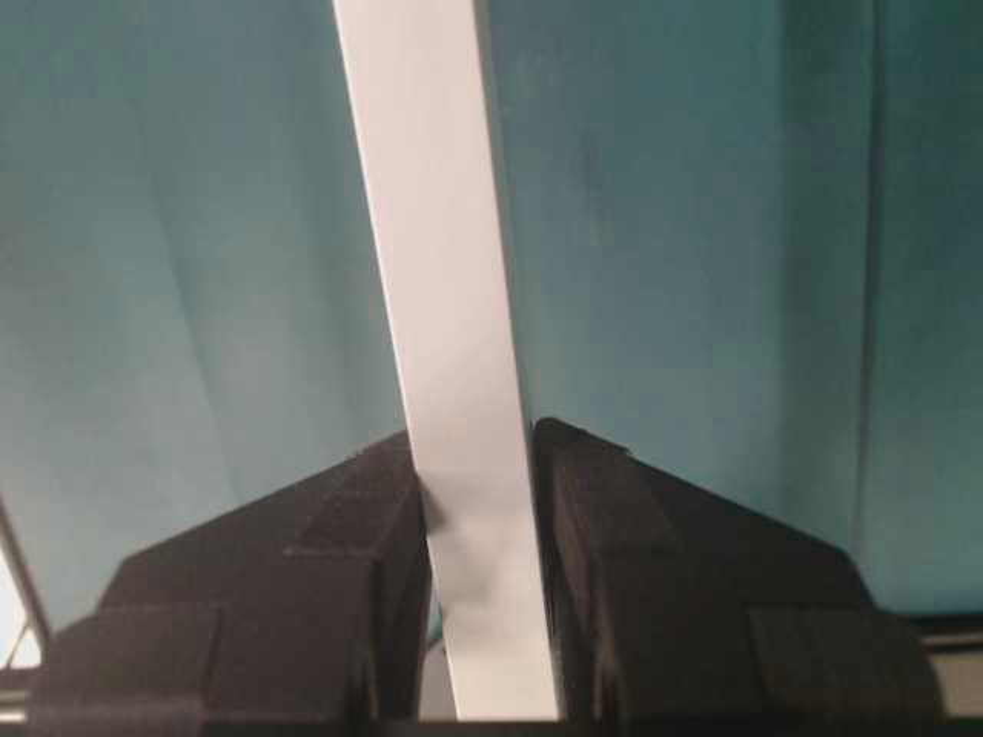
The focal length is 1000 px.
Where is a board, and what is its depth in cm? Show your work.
Pixel: (432, 231)
Edge pixels: (397, 365), (513, 351)
Apparent size = sqrt((513 - 397)^2 + (365 - 351)^2) = 117 px
Real size ≈ 1.4 cm
Depth = focal length * real size / apparent size = 1000 * 1.4 / 117 = 12.0 cm
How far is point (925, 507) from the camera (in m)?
0.511
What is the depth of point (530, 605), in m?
0.132
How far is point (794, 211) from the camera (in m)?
0.454
